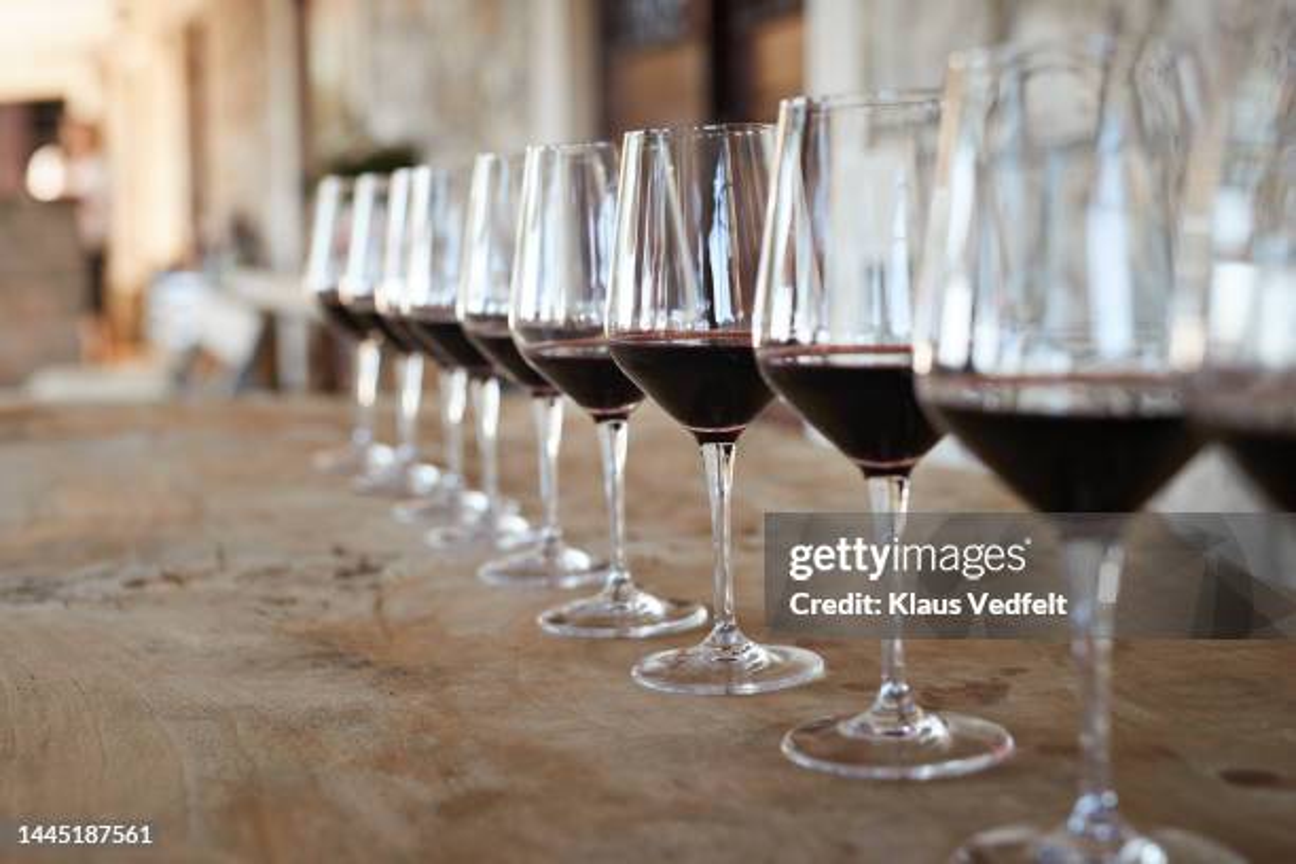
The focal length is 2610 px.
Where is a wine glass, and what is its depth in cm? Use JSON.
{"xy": [1062, 344], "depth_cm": 71.3}
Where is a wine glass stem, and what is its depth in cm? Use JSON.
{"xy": [1093, 676], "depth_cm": 70.4}
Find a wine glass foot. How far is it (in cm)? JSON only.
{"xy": [898, 746], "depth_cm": 82.1}
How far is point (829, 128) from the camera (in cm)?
84.2
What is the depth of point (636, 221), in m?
0.954
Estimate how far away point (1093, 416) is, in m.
0.715
